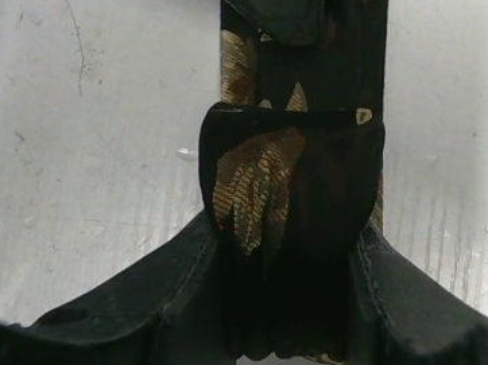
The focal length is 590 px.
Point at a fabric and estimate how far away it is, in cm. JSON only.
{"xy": [293, 123], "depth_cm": 11.6}
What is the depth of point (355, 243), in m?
0.109
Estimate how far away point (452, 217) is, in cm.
17.8
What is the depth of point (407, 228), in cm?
17.7
